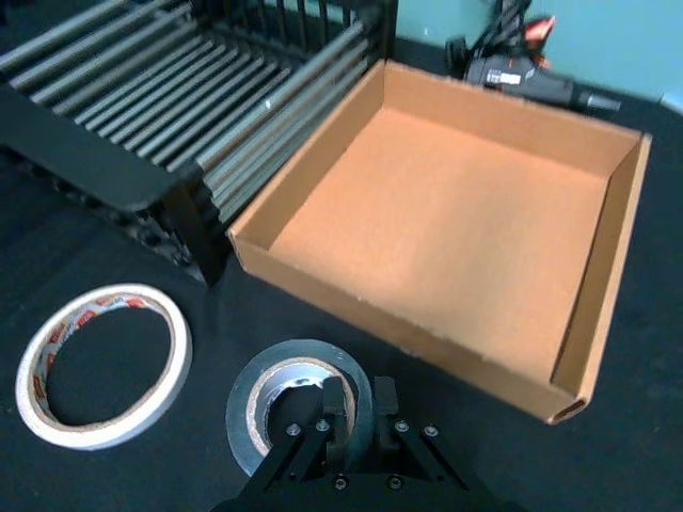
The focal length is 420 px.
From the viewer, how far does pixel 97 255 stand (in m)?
0.29

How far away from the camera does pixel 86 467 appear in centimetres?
20.9

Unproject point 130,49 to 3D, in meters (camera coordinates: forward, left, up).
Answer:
(0.366, 0.188, 0.187)

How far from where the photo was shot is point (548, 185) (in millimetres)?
308

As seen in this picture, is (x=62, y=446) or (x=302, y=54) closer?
(x=62, y=446)

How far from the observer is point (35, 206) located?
31.5 cm

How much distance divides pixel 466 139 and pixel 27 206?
1.133 feet

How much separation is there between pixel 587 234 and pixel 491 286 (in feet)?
0.27

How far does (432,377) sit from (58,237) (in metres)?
0.27

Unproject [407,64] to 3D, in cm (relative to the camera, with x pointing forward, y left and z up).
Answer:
(40.7, -6.1, 19.3)

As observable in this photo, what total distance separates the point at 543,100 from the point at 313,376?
0.990ft

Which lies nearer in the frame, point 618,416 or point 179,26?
point 618,416

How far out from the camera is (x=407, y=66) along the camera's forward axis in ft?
1.33

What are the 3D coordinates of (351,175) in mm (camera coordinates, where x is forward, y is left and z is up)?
(318, -6, 66)

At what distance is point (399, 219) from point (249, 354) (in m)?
0.14

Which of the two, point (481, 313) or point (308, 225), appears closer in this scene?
point (481, 313)

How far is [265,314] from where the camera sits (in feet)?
0.84

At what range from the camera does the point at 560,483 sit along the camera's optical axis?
198 millimetres

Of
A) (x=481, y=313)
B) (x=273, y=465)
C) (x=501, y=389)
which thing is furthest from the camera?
(x=481, y=313)

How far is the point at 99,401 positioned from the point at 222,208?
4.98 inches

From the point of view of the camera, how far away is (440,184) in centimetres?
31.1

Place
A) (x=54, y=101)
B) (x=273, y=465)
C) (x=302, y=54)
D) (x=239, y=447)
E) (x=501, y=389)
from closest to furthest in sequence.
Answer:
1. (x=273, y=465)
2. (x=239, y=447)
3. (x=501, y=389)
4. (x=54, y=101)
5. (x=302, y=54)

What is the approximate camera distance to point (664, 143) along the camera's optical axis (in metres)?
0.33
